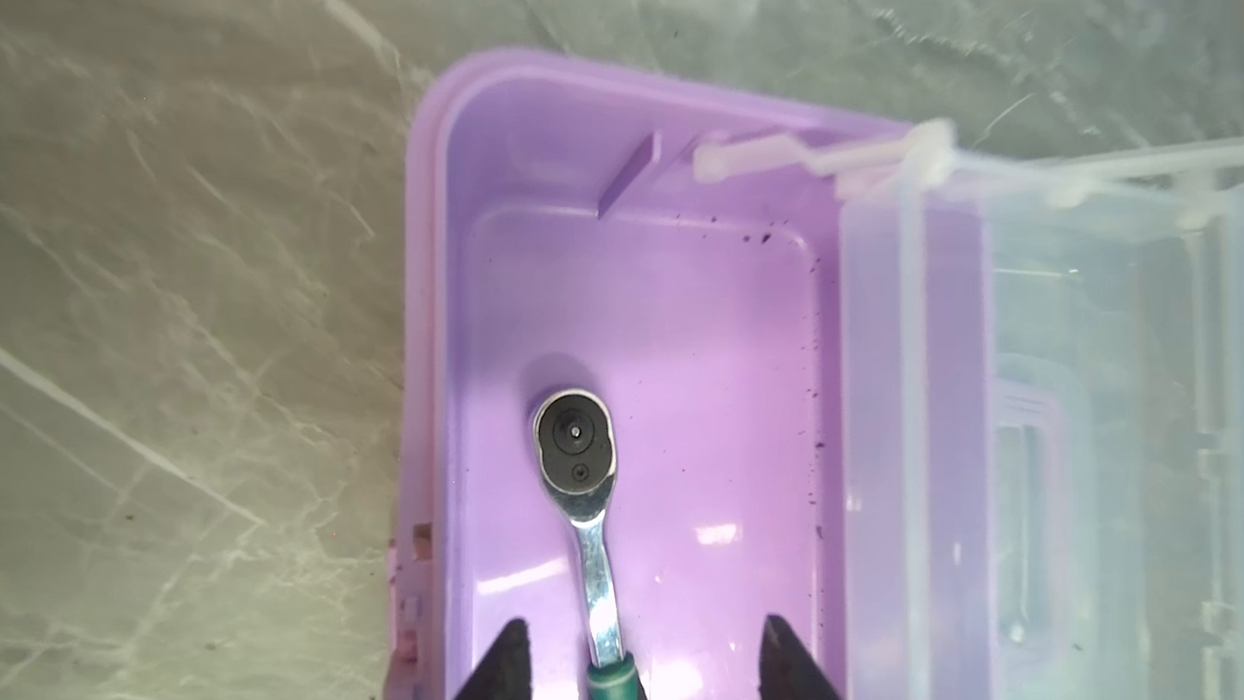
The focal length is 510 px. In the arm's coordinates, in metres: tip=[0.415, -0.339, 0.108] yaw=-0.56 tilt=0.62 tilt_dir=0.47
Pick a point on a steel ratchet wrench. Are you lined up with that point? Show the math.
Steel ratchet wrench: pixel (575, 439)
Going straight down, the gripper lands at: (554, 530)
Offset right in the image ≈ 0.003 m
Offset up in the image ≈ 0.030 m
Image right, in the arm's axes = (cos(yaw), sin(yaw)) = (cos(-0.56), sin(-0.56)) = (0.847, -0.531)
Image up, in the arm's axes = (-sin(yaw), cos(yaw)) = (0.531, 0.847)
Move = offset right × image right + offset up × image up = 0.003 × (0.847, -0.531) + 0.030 × (0.531, 0.847) = (0.018, 0.024) m
Goal = tip + move = (0.415, -0.339) + (0.018, 0.024) = (0.433, -0.315) m
Length of the move = √(0.018² + 0.024²) = 0.030 m
Lined up (within 0.02 m)? 0.030 ≥ 0.02, so no
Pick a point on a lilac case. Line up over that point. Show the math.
Lilac case: pixel (442, 305)
Going straight down, the gripper lands at: (554, 530)
Offset right in the image ≈ -0.035 m
Offset up in the image ≈ 0.061 m
Image right, in the arm's axes = (cos(yaw), sin(yaw)) = (cos(-0.56), sin(-0.56)) = (0.847, -0.531)
Image up, in the arm's axes = (-sin(yaw), cos(yaw)) = (0.531, 0.847)
Move = offset right × image right + offset up × image up = -0.035 × (0.847, -0.531) + 0.061 × (0.531, 0.847) = (0.003, 0.070) m
Goal = tip + move = (0.415, -0.339) + (0.003, 0.070) = (0.418, -0.269) m
Length of the move = √(0.003² + 0.070²) = 0.070 m
Lined up to begin with (within 0.02 m)? 0.070 ≥ 0.02, so no
